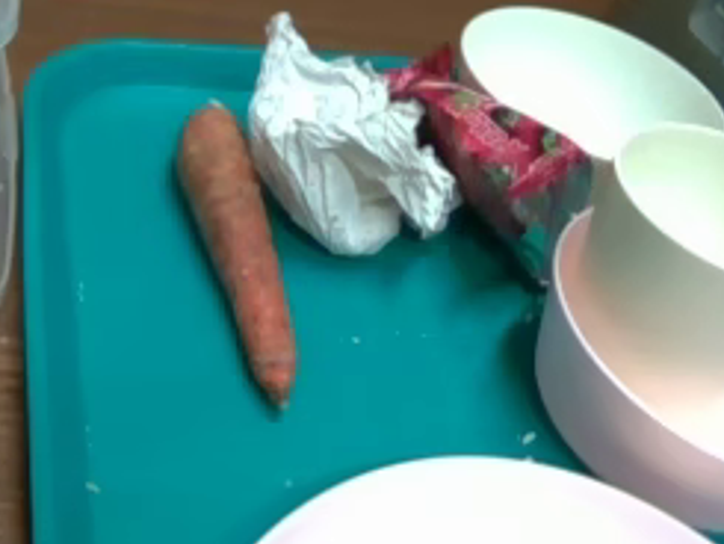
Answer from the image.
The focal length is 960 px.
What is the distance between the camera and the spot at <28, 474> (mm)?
Depth: 263 mm.
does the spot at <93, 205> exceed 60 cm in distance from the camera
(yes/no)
No
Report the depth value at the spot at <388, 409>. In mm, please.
312 mm from the camera.
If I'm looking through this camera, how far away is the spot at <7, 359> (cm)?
Estimated at 28.8 cm.
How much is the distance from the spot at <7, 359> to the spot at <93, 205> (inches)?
I'd say 2.9 in.
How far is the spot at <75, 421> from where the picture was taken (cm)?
The spot at <75, 421> sits about 27.4 cm away.
